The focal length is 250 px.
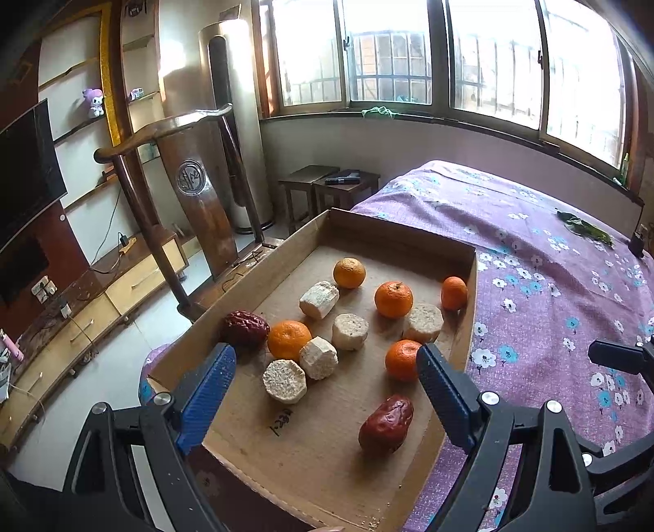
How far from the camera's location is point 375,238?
32.2 cm

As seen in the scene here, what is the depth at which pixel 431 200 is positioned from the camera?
0.436 meters

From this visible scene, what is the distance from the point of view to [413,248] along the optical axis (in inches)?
11.87

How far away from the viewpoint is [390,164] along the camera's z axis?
1.386m

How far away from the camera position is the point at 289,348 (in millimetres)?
183

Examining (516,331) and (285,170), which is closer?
(516,331)

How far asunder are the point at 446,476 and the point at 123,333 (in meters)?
1.728

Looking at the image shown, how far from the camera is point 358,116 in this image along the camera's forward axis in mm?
1297

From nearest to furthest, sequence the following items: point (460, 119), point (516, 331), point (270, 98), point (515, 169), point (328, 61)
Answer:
point (516, 331), point (515, 169), point (460, 119), point (328, 61), point (270, 98)

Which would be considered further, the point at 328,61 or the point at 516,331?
the point at 328,61

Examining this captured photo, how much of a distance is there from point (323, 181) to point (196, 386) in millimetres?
1453

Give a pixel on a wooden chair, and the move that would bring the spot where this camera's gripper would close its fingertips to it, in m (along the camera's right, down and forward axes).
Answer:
(195, 195), offset (-0.366, -0.259, 0.481)

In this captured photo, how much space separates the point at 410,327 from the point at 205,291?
66.0cm

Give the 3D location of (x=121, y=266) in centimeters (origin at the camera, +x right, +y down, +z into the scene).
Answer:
(-124.3, -5.6, 114.6)

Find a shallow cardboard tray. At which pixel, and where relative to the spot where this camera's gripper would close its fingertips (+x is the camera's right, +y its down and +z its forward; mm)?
[461, 327], offset (123, 13, 71)

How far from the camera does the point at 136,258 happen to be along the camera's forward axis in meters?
1.199

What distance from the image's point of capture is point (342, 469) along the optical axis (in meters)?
0.132

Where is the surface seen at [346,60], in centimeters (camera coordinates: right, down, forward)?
(13.6, -143.6, 121.9)

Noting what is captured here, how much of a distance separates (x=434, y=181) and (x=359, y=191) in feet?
2.825
